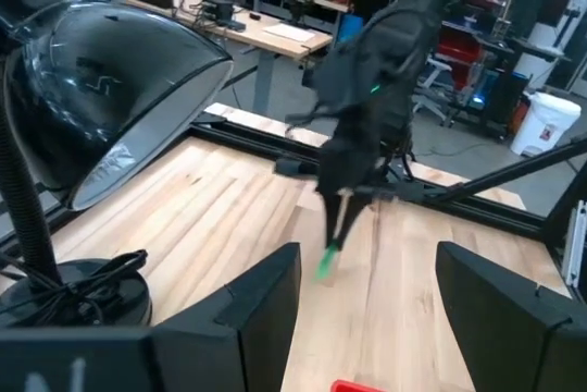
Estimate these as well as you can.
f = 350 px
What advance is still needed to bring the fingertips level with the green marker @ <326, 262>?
Around 0.308 m forward.
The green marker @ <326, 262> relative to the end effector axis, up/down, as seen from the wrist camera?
Looks like 0.180 m down.
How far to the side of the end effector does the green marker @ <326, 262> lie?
That's 0.029 m left.
